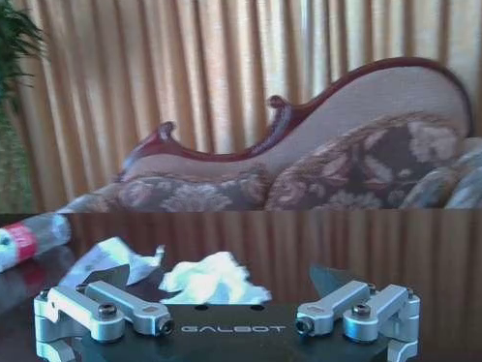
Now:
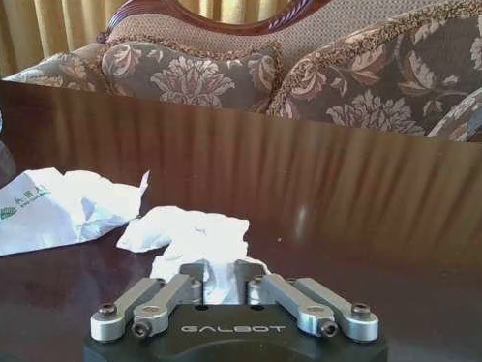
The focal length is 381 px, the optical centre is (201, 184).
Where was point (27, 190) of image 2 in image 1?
[98, 254]
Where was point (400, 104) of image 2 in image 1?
[369, 197]
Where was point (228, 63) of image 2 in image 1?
[224, 184]
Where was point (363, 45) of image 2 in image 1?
[328, 155]
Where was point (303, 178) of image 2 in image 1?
[256, 241]
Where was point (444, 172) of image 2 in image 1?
[347, 227]
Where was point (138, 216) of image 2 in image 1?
[157, 269]
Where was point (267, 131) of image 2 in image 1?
[237, 220]
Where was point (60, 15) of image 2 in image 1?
[82, 165]
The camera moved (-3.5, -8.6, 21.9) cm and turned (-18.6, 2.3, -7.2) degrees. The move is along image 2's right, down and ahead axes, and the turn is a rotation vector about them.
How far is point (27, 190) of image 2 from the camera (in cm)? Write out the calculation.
Same point in image 1: (98, 254)
Lens distortion: small
Without the rotation = (98, 254) rotated by (18.6, -2.3, 7.2) degrees = (81, 115)
Disparity in y = 115 − 190 = -75 px
Pixels from centre = 115 − 184 = -69 px
Depth = (focal length × move down − pixels from centre × move ahead) ÷ disparity = (381 × (-8.6) − (-69) × 21.9) ÷ (-75) = (-3276.6 − (-1511.1)) ÷ (-75) = -1765.5 ÷ (-75) = 23.5 cm
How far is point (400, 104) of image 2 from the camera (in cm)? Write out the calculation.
Same point in image 1: (369, 197)
Lens distortion: small
Without the rotation = (369, 197) rotated by (18.6, -2.3, 7.2) degrees = (361, 92)
Disparity in x = 361 − 400 = -39 px
Pixels from centre = 361 − 201 = 160 px
Depth = (focal length × move right − pixels from centre × move ahead) ÷ disparity = (381 × (-3.5) − 160 × 21.9) ÷ (-39) = (-1333.5 − 3504) ÷ (-39) = -4837.5 ÷ (-39) = 124.0 cm
